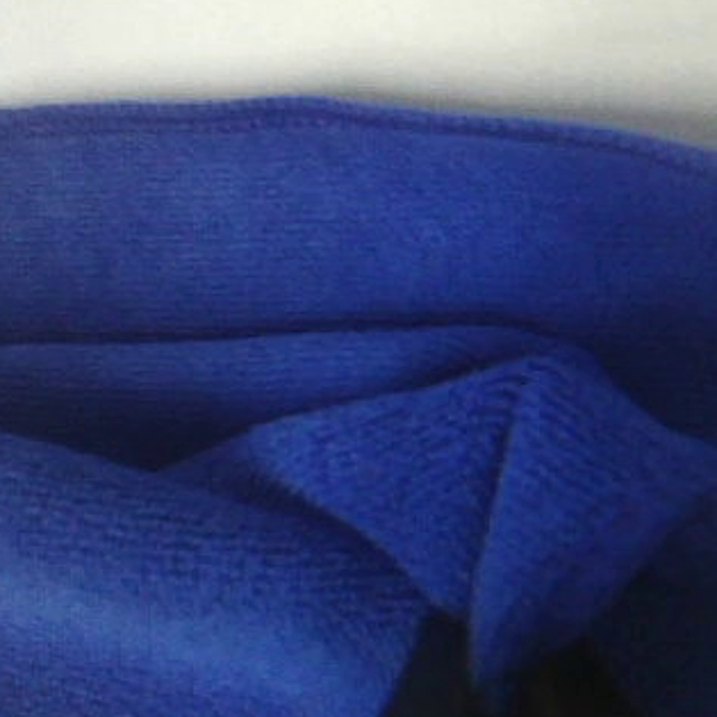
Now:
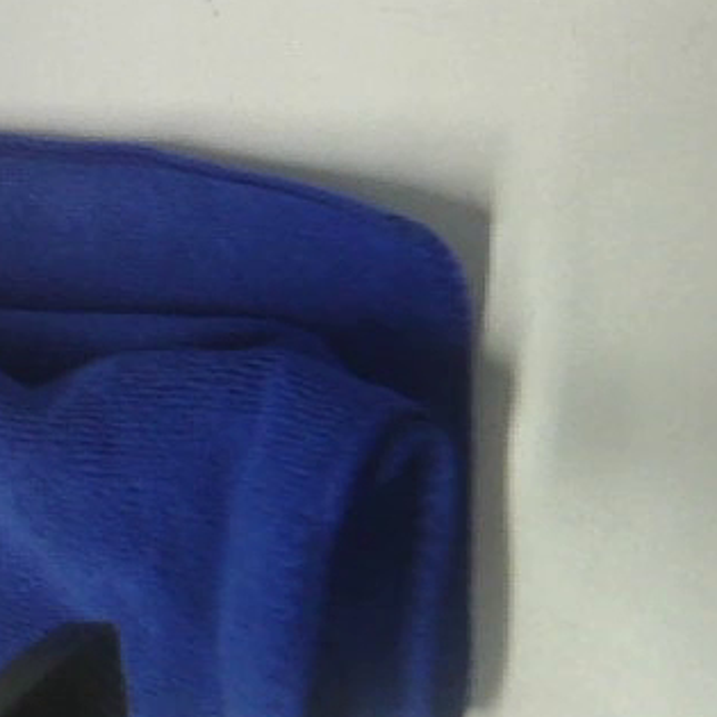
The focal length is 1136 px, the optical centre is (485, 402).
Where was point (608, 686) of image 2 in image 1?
out of view
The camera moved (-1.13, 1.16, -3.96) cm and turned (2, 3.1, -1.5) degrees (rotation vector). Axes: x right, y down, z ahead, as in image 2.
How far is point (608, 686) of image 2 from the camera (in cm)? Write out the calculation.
Match in image 1: out of view, so can't triangulate
Estimated depth ≈ 20.2 cm
